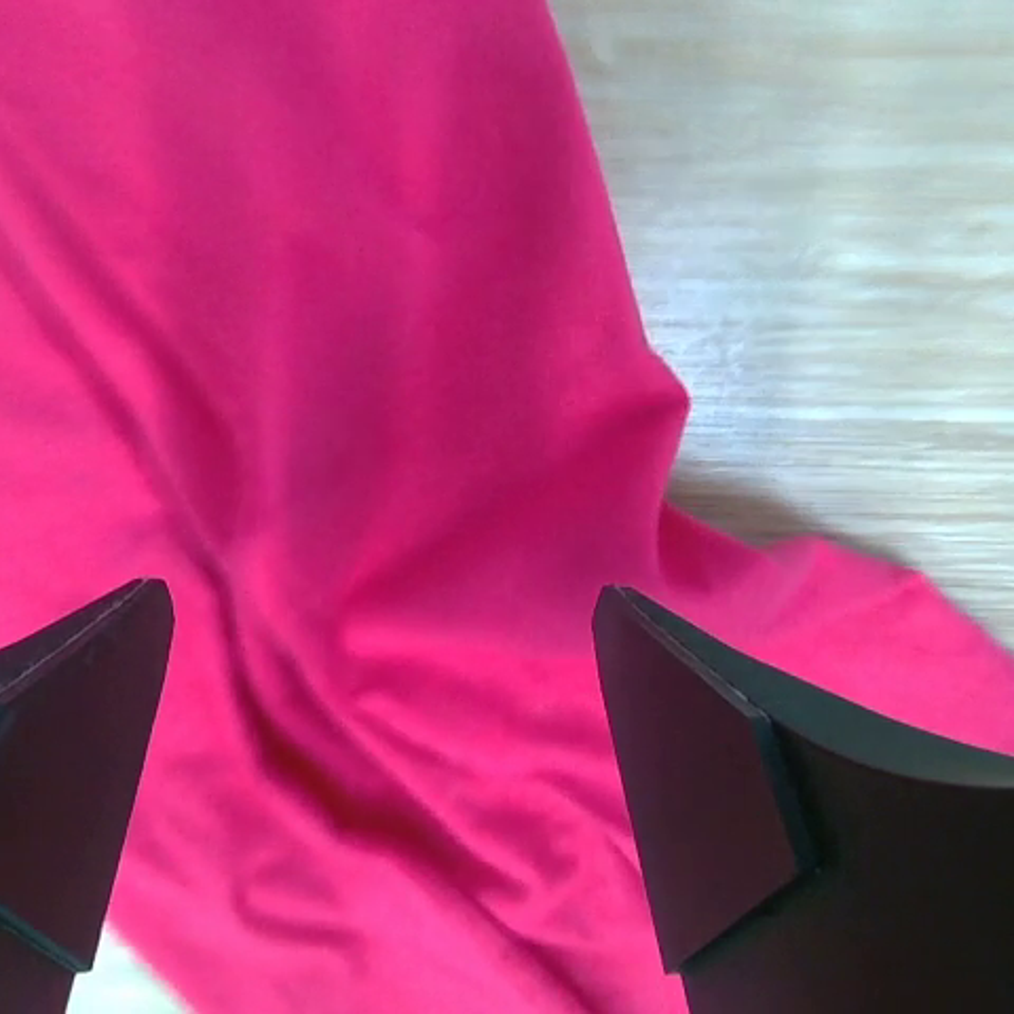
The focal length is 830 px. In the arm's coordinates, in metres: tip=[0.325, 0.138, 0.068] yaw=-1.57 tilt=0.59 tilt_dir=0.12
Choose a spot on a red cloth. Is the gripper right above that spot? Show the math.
Red cloth: at (227, 296)
Spot straight below the gripper: (396, 526)
Offset right in the picture ~ -0.037 m
Offset up in the picture ~ 0.052 m
Picture right, in the arm's axes = (cos(yaw), sin(yaw)) = (cos(-1.57), sin(-1.57)) = (0.001, -1.000)
Picture up, in the arm's axes = (-sin(yaw), cos(yaw)) = (1.000, 0.001)
Move = offset right * picture right + offset up * picture up = -0.037 * (0.001, -1.000) + 0.052 * (1.000, 0.001) = (0.052, 0.037) m
New position = tip + move = (0.325, 0.138) + (0.052, 0.037) = (0.377, 0.175) m
Length of the move = sqrt(0.052**2 + 0.037**2) = 0.064 m
Lined up (within 0.02 m)? 0.064 >= 0.02, so no
